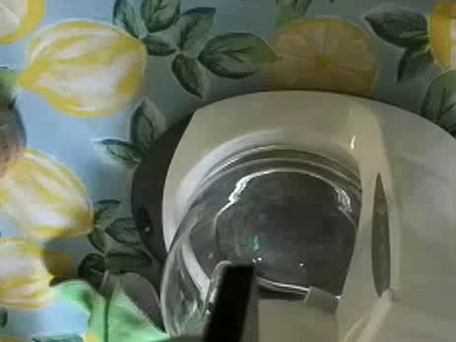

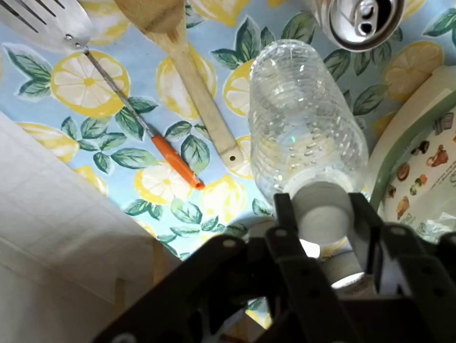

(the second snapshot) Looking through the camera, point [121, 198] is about 0.50 m away.
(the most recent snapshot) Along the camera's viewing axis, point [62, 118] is 0.42 m out.
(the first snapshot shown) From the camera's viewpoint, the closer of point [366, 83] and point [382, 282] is point [382, 282].
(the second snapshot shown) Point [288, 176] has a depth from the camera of 0.17 m.
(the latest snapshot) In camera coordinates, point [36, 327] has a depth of 1.51 m.
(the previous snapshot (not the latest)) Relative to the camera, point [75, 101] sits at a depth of 0.55 m.
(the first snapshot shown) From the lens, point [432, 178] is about 0.43 m away.
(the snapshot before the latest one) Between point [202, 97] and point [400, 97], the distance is 0.14 m.
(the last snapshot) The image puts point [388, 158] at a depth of 0.40 m.
